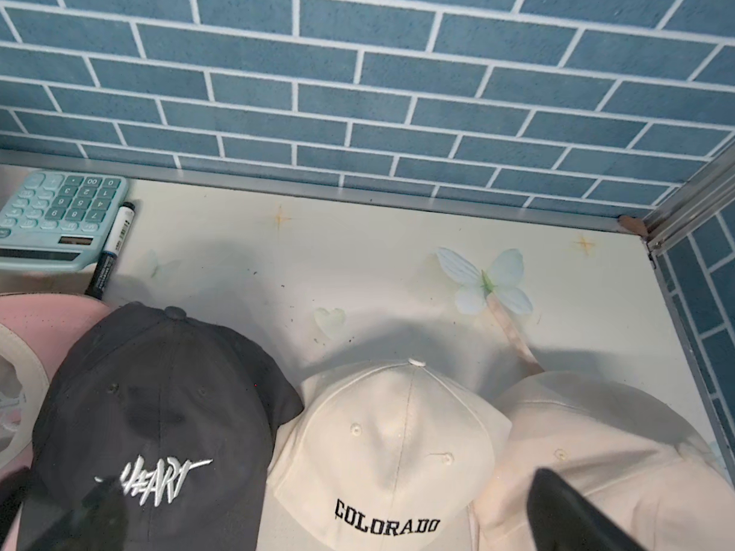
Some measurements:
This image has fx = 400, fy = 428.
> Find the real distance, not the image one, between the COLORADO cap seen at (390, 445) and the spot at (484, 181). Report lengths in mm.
353 millimetres
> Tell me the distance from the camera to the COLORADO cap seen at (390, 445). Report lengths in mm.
311 millimetres
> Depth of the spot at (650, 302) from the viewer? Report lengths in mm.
536 millimetres
